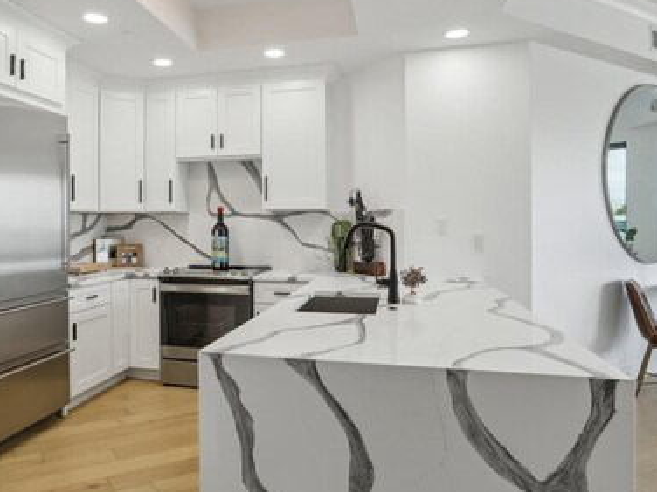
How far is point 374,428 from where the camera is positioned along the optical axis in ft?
4.49

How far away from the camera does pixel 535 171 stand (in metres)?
3.67

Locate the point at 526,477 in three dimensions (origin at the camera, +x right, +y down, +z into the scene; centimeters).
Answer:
(45, 54, 133)

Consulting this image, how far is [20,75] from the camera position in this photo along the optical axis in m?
2.60

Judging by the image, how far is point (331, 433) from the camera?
4.55 feet

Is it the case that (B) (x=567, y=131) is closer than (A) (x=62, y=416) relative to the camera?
No

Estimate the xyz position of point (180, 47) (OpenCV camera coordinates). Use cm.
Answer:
(-100, -134, 340)

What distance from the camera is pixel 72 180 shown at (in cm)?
347

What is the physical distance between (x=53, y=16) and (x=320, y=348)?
251 cm

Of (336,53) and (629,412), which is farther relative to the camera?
(336,53)

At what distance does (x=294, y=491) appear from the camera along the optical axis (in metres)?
1.39

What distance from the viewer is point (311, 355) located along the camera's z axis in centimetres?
142

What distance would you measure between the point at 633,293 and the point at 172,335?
129 inches

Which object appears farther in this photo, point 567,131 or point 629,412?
point 567,131

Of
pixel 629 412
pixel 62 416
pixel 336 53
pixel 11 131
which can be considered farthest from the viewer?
pixel 336 53

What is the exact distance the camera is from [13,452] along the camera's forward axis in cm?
259

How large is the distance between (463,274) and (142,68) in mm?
2777

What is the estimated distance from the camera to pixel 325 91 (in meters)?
4.09

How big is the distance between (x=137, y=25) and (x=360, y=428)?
267 centimetres

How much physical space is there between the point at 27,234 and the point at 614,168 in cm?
403

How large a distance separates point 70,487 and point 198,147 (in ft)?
8.56

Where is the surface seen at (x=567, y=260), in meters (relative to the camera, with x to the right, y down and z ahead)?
(1.60, 0.10, 3.93)

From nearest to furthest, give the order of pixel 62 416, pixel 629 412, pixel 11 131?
pixel 629 412
pixel 11 131
pixel 62 416
